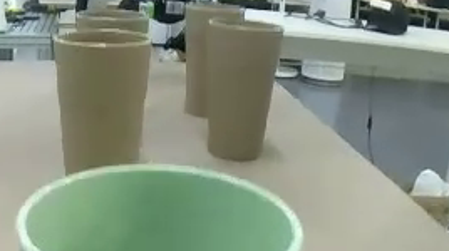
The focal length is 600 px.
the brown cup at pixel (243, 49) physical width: 8 cm
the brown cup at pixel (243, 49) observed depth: 64 cm
